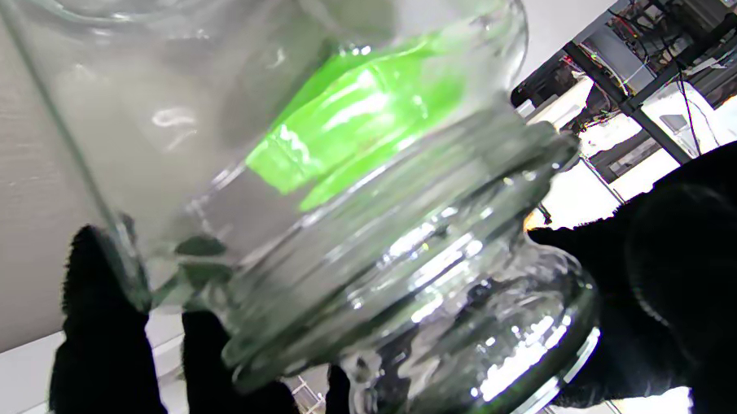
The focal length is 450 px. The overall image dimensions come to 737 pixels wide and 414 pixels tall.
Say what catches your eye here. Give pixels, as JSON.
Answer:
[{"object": "jar", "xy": [287, 137]}]

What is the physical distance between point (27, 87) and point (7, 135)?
29 millimetres

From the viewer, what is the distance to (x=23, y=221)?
23.4 cm

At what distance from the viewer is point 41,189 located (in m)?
0.222

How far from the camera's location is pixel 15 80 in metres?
0.159

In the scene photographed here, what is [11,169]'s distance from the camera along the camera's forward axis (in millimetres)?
196

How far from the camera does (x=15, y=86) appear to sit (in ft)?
0.527

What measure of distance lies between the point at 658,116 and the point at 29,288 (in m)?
1.747

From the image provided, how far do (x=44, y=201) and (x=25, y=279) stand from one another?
9.7 cm

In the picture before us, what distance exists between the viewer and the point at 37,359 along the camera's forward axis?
1.265ft

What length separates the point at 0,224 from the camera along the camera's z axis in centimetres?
22.3

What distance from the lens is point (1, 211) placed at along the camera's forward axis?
0.214 m

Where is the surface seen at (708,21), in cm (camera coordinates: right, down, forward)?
(219.7, -121.1, 300.1)

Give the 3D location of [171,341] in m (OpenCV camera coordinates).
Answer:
(-0.220, 0.149, 0.485)
